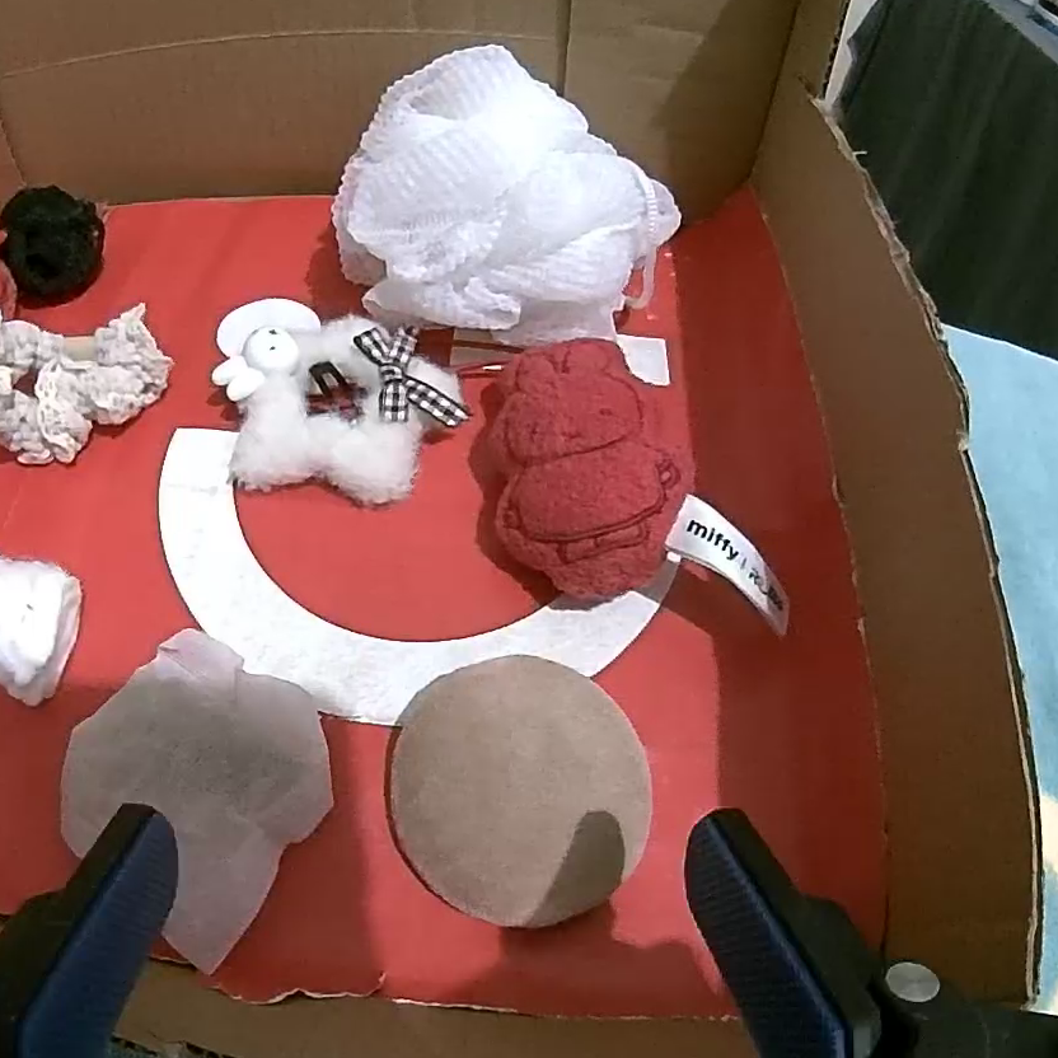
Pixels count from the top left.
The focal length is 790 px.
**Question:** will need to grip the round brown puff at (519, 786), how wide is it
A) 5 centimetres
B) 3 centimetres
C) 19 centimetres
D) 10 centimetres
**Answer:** A

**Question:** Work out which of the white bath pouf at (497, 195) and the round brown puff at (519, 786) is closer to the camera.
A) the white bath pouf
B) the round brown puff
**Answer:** B

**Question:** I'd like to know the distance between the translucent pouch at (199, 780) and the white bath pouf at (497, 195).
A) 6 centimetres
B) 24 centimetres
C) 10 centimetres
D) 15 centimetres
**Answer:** D

